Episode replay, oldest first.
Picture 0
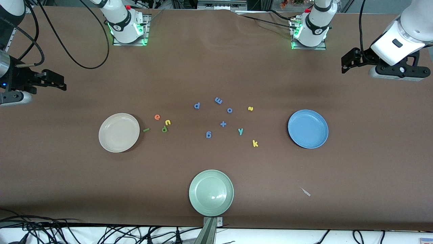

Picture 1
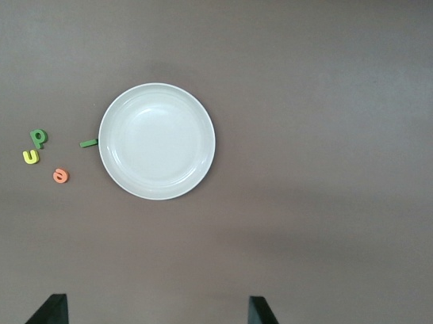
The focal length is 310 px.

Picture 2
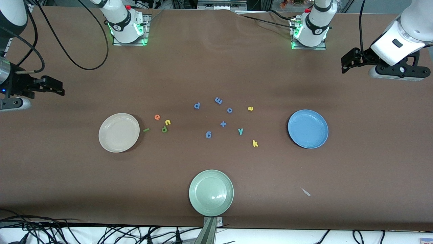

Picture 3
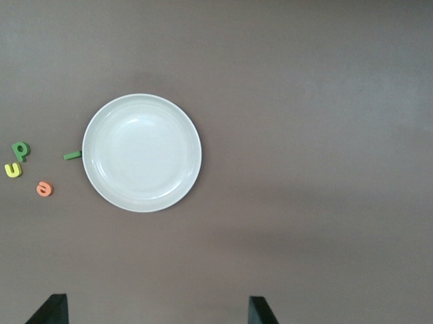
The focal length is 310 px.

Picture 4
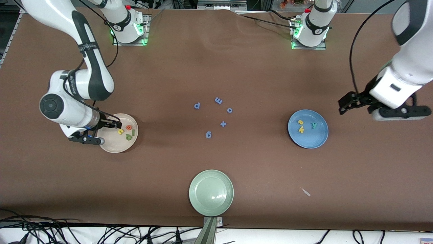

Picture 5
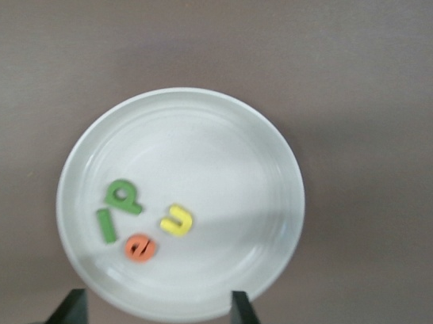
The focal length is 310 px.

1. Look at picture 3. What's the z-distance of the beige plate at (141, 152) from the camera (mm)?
Somewhere near 529 mm.
